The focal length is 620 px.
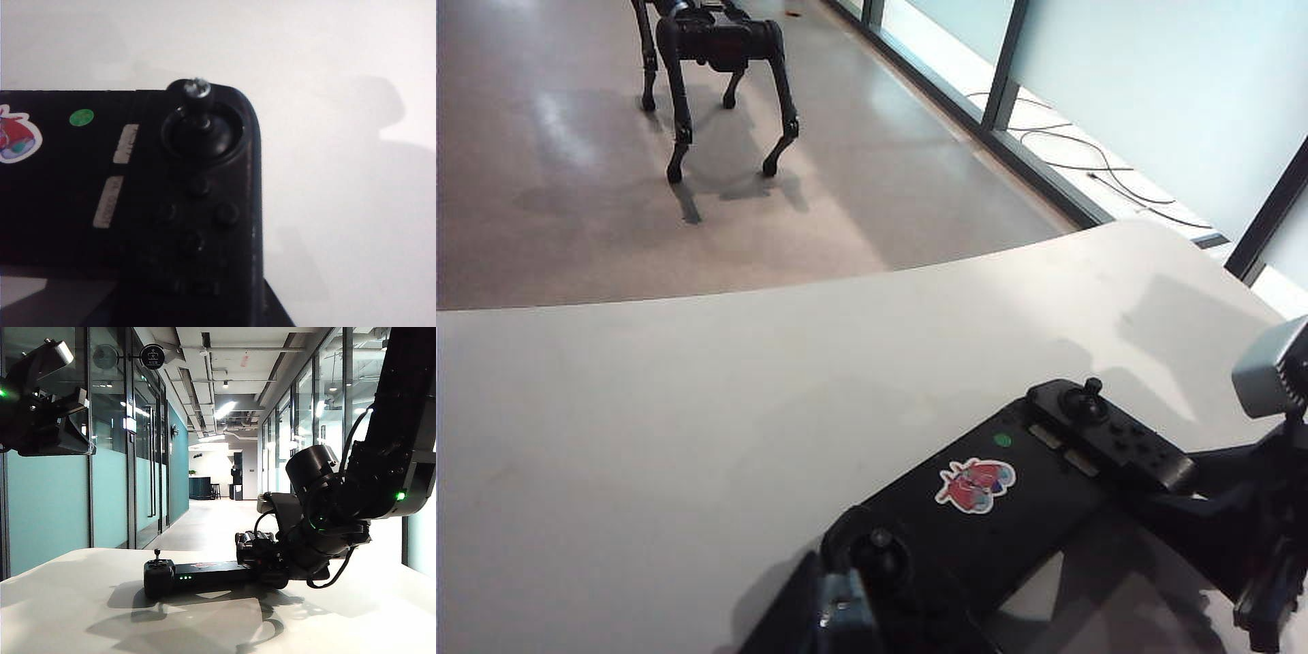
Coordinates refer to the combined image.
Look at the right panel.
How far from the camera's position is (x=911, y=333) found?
0.464 m

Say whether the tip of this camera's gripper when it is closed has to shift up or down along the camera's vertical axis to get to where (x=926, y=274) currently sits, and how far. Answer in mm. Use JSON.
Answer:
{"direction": "up", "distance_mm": 84}

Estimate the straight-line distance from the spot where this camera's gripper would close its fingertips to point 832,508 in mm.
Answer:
261

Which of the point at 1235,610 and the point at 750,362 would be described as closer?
the point at 1235,610

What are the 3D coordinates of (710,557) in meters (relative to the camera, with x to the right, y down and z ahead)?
(-0.088, 0.116, 0.315)

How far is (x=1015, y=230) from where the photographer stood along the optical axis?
1945 mm

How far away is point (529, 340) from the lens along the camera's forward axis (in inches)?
15.61

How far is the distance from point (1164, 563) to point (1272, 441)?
100 mm

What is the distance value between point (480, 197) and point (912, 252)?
1159mm

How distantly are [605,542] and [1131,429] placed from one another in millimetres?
300

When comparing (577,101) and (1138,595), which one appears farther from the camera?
(577,101)

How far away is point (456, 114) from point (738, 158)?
0.880 metres

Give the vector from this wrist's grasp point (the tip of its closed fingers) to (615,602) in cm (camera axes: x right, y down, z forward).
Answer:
(-11.7, 9.0, 19.8)

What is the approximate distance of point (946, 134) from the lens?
7.831 ft

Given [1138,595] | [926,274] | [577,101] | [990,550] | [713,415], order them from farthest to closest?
[577,101] → [926,274] → [713,415] → [1138,595] → [990,550]

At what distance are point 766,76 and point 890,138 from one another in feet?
2.076

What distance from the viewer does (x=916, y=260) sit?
5.701ft

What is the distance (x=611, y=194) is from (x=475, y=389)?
5.047 feet

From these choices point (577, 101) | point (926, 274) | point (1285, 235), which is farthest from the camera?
point (577, 101)

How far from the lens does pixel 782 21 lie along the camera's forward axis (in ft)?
9.916

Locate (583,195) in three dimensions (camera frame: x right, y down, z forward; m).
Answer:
(-0.830, -0.369, 1.722)

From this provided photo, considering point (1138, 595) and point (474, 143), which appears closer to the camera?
point (1138, 595)

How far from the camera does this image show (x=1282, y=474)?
0.289m

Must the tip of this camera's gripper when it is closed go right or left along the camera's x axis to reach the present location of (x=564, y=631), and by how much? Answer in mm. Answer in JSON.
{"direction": "left", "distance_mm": 135}

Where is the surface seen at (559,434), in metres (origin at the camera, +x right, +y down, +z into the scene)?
(-0.183, 0.060, 0.351)

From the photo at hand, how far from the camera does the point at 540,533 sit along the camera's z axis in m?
0.309

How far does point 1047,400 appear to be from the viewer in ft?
1.293
